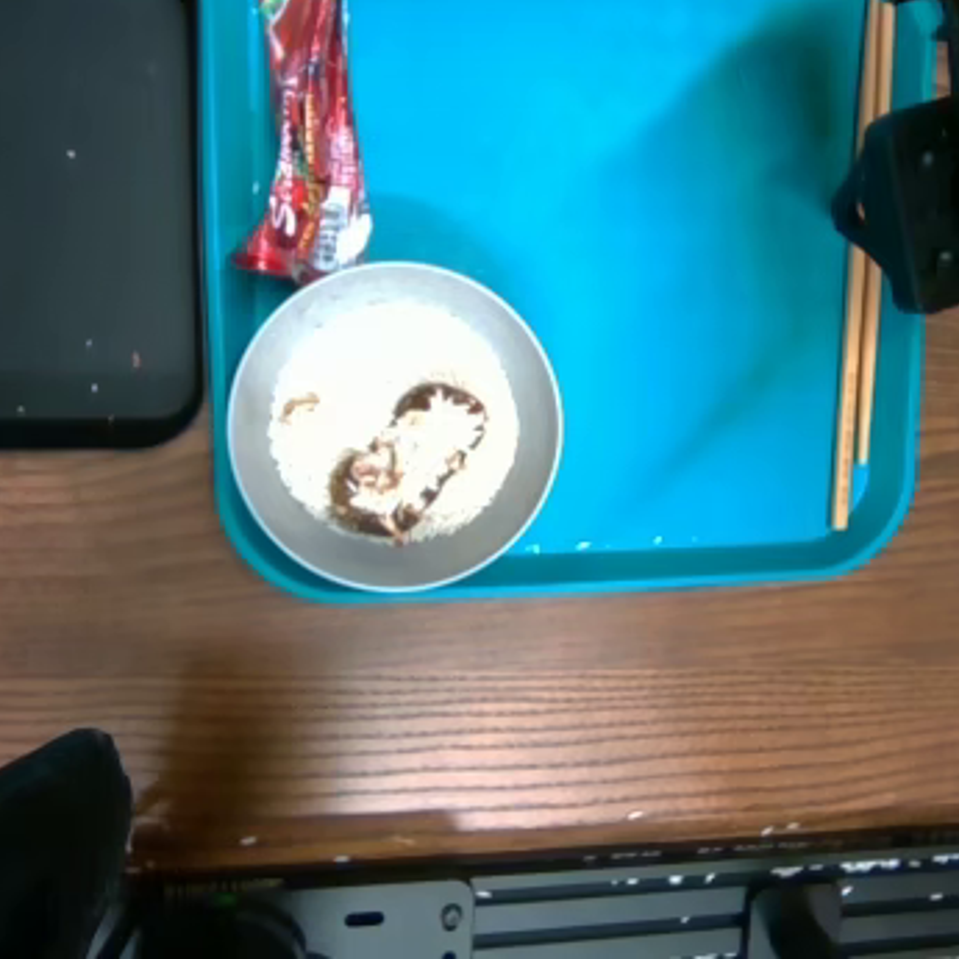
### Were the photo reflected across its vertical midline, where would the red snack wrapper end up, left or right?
Right.

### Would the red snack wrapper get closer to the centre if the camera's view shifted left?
Yes.

